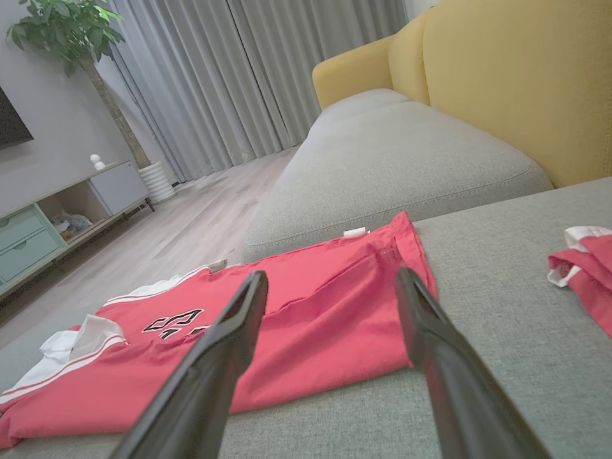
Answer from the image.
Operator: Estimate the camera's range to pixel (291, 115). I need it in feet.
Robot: 11.6
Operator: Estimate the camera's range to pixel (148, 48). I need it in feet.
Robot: 11.3
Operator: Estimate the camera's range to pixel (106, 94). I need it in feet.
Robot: 9.8
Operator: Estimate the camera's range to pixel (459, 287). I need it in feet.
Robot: 0.7
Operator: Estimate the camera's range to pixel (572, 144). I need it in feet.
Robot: 1.5
